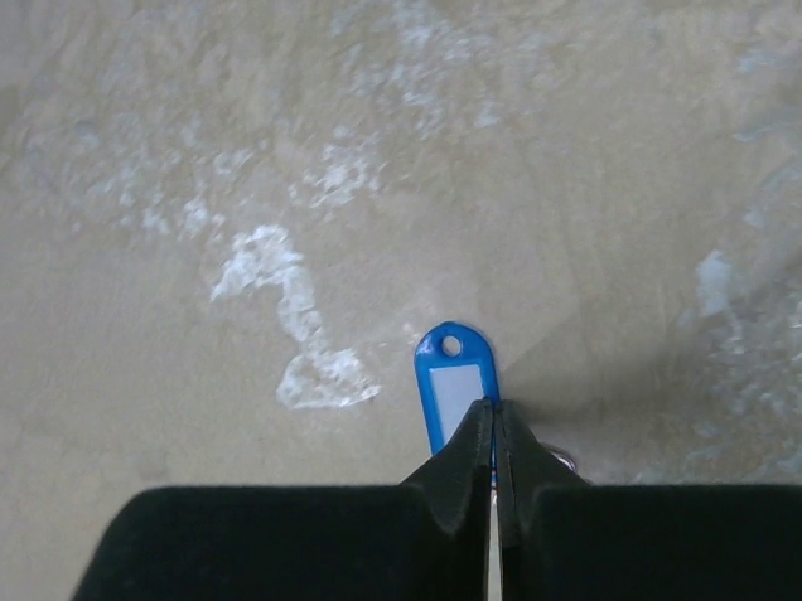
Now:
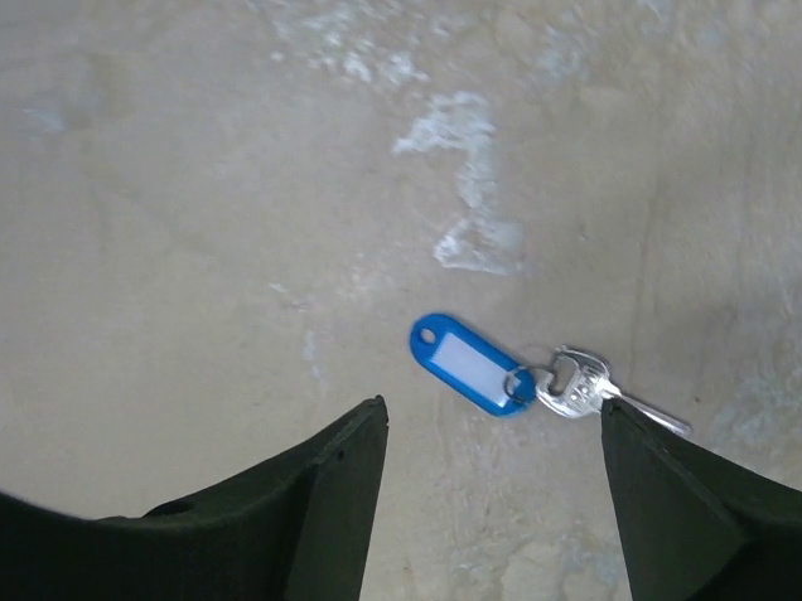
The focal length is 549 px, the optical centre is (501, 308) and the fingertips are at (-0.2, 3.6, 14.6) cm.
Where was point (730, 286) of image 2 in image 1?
[588, 376]
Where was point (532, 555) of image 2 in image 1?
out of view
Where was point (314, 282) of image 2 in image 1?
[169, 447]
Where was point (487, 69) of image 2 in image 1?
[278, 199]
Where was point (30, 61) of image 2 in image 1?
out of view
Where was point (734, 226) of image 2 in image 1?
[573, 311]
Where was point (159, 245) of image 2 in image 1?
[10, 435]
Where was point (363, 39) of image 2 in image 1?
[154, 193]
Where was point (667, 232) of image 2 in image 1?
[505, 331]
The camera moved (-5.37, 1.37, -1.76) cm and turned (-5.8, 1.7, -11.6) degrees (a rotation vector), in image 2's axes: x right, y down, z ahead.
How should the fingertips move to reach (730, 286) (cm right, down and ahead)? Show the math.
Same point in image 1: (588, 376)
Lens distortion: small
With the camera's turn undone = (588, 376) rotated by (5.8, -1.7, 11.6) degrees = (561, 335)
Parallax in x = 561 - 730 = -169 px
Pixels from centre = 561 - 501 = 60 px
Depth = (focal length × move right - pixels from centre × move ahead) / parallax = (549 × (-5.37) - 60 × (-1.76)) / (-169) = (-2948.13 - (-105.6)) / (-169) = -2842.53 / (-169) = 16.8 cm
Right of the camera = (x - centre x) × depth / focal length = (730 - 501) × 16.8 / 549 = 7.0 cm
Down from the camera = (y - centre y) × depth / focal length = (286 - 308) × 16.8 / 549 = -0.7 cm
Offset = (right, down, depth) - fingertips = (7.0, -0.7, 16.8) - (-0.2, 3.6, 14.6) = (7.2, -4.3, 2.2) cm
Between the fingers? no
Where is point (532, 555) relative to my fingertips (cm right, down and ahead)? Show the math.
Same point in image 1: out of view, so can't triangulate
Estimated depth ≈ 21.0 cm
Right of the camera = (x - centre x) × depth / focal length = (532 - 501) × 21.0 / 549 = 1.2 cm
Down from the camera = (y - centre y) × depth / focal length = (555 - 308) × 21.0 / 549 = 9.4 cm
Offset = (right, down, depth) - fingertips = (1.2, 9.4, 21.0) - (-0.2, 3.6, 14.6) = (1.4, 5.8, 6.4) cm
Between the fingers? no
